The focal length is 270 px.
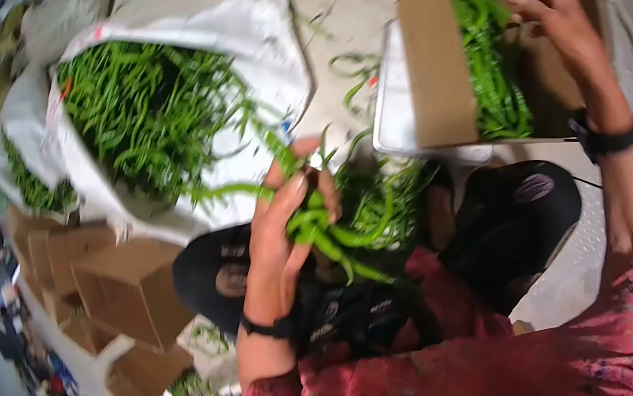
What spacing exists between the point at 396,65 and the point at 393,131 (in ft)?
0.511

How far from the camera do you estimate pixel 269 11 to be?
0.573m

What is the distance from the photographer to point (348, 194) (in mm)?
687

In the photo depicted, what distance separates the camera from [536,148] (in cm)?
56.1

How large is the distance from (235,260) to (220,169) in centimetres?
46.4

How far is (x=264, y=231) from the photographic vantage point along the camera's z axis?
0.822 ft

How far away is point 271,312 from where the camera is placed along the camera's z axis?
29.4 cm

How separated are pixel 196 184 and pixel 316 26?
560 mm

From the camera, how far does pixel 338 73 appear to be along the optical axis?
66.2 centimetres

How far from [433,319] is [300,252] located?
0.696ft

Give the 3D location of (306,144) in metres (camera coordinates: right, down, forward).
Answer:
(-0.010, -0.053, 0.270)

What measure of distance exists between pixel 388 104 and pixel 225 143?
445mm

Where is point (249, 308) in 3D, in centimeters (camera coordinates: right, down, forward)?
(-8.1, 13.1, 29.7)

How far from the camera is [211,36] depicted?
509 millimetres

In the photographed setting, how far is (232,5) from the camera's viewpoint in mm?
550

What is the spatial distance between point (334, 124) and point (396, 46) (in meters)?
0.255

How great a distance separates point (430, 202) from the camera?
2.110 ft

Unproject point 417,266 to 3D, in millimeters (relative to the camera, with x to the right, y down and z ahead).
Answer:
(174, 122, 442)
